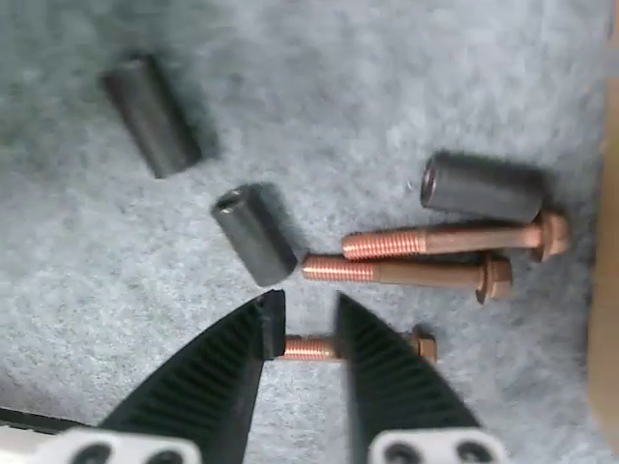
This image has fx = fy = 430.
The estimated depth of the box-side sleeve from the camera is 5.3 in.
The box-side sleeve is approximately 0.7 in in width.
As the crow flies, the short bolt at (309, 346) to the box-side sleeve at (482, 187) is 3.9 in.
